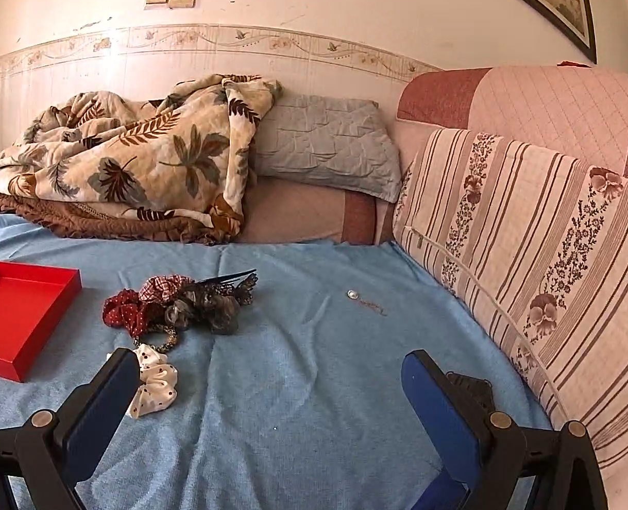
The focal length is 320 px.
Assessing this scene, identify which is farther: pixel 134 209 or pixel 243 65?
pixel 243 65

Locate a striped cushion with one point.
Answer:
(559,253)

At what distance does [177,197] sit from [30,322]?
0.412m

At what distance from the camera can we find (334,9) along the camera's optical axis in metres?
0.822

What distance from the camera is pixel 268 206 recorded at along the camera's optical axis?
73.8 cm

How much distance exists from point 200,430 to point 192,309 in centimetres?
15.7

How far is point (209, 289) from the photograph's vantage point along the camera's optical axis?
39.8 cm

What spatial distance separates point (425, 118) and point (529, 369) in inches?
28.29

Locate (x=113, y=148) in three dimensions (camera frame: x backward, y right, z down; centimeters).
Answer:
(-58.2, -44.6, -24.7)

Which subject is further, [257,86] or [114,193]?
[257,86]

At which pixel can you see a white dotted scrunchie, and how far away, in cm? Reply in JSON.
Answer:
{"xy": [155, 383], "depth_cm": 28.2}

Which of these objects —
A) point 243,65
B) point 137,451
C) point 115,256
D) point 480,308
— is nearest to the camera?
point 137,451

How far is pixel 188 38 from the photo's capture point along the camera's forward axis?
30.14 inches

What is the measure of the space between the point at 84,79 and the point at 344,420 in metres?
1.164

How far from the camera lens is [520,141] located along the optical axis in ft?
1.514

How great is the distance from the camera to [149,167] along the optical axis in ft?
1.927

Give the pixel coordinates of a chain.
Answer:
(370, 305)

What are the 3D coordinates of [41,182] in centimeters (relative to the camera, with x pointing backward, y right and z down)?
(-52.6, -63.4, -18.0)

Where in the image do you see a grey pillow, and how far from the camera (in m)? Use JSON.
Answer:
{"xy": [323, 145], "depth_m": 0.718}

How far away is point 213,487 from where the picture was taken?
211mm

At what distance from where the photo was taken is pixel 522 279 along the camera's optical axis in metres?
0.405
